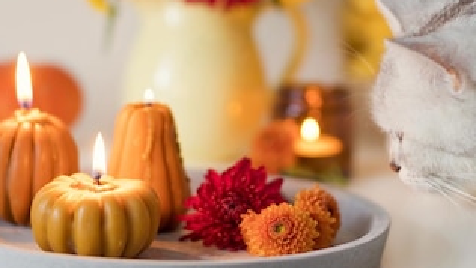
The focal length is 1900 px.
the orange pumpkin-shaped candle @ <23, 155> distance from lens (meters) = 1.20
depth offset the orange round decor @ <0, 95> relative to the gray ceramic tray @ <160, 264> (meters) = 0.39
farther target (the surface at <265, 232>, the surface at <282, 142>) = surface at <282, 142>
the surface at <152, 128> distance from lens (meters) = 1.20
